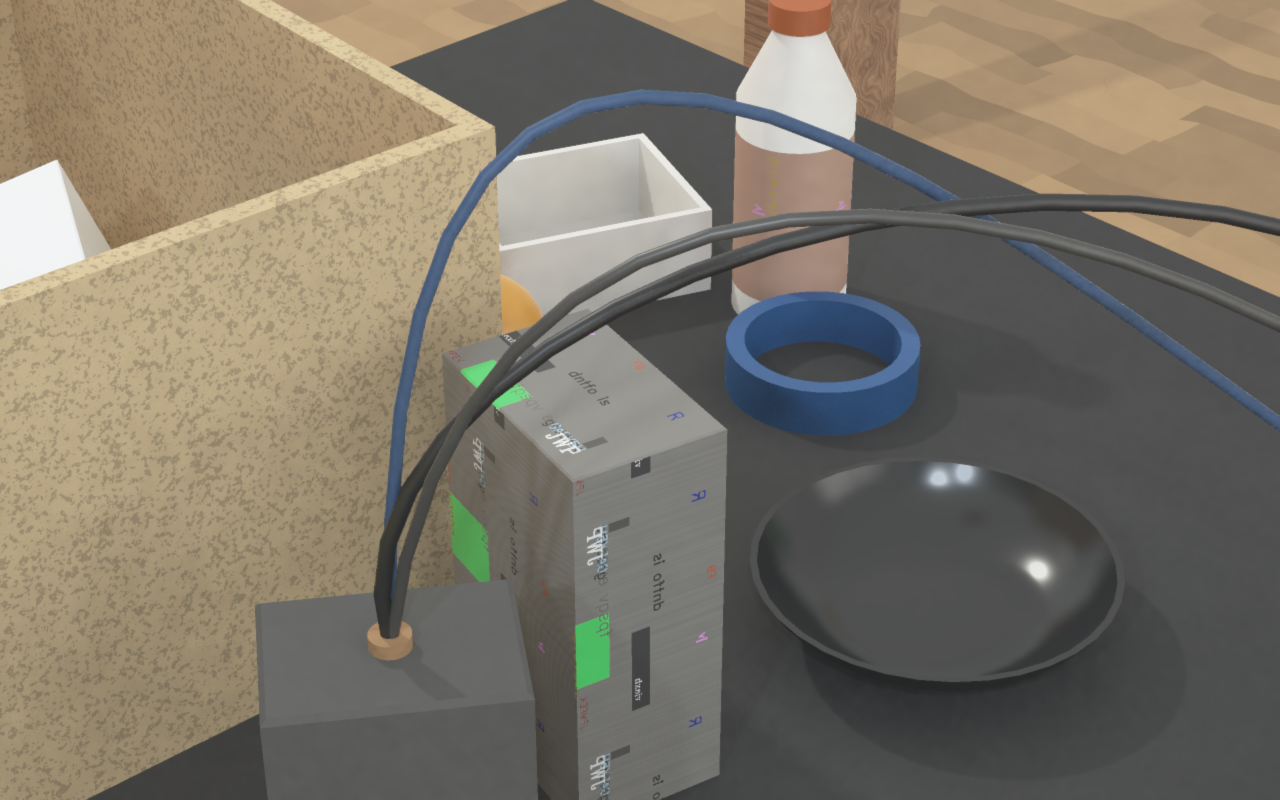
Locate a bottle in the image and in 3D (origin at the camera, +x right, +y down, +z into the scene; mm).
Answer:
(791, 160), at (73, -116, 1152)

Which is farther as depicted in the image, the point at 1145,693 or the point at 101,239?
the point at 101,239

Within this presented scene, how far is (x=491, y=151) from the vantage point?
35.86 inches

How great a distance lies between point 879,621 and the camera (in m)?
1.000

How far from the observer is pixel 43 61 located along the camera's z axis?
1.187 meters

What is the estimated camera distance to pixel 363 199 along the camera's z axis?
87.9 cm

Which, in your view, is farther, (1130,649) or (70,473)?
(1130,649)

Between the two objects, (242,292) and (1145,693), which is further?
(1145,693)

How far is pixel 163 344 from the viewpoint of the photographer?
2.777ft

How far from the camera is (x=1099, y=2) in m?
3.074

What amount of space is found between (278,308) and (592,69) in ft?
2.040

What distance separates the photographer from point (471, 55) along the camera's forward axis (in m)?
1.481

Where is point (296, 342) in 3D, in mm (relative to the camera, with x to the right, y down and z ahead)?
(-128, -21, 887)

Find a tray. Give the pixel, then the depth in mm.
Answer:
[590,202], 1291 mm

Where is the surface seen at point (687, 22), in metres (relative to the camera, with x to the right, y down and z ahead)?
(0.060, -0.478, 3.022)

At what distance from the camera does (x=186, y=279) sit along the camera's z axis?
0.841 metres

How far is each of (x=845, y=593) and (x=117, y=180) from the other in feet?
1.382

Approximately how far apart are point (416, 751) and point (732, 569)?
1.089 feet

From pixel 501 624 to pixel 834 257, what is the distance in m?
0.485
